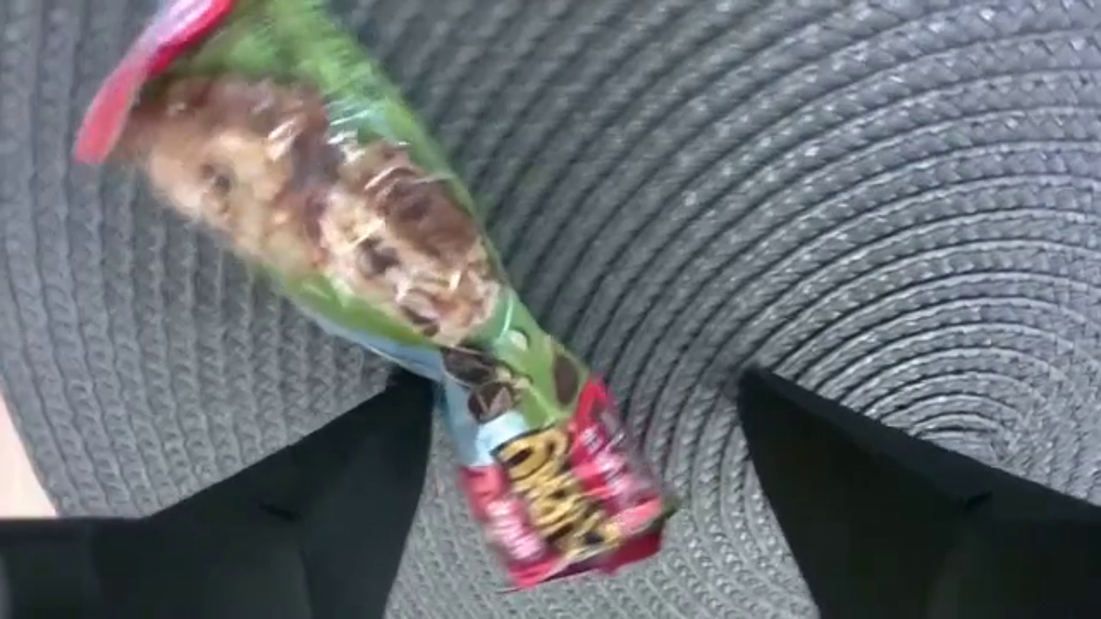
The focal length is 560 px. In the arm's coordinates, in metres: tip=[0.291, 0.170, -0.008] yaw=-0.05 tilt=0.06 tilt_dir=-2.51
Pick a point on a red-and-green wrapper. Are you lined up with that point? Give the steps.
Red-and-green wrapper: at (372, 258)
Spot straight below the gripper: (602, 403)
Offset right in the picture ≈ -0.032 m
Offset up in the picture ≈ 0.037 m
Picture right, in the arm's axes = (cos(yaw), sin(yaw)) = (cos(-0.05), sin(-0.05)) = (0.999, -0.050)
Picture up, in the arm's axes = (-sin(yaw), cos(yaw)) = (0.050, 0.999)
Move = offset right × picture right + offset up × picture up = -0.032 × (0.999, -0.050) + 0.037 × (0.050, 0.999) = (-0.030, 0.039) m
New position = tip + move = (0.291, 0.170) + (-0.030, 0.039) = (0.261, 0.209) m
Distance to move = √((-0.030)² + 0.039²) = 0.049 m
Lined up (within 0.02 m)? 0.049 ≥ 0.02, so no
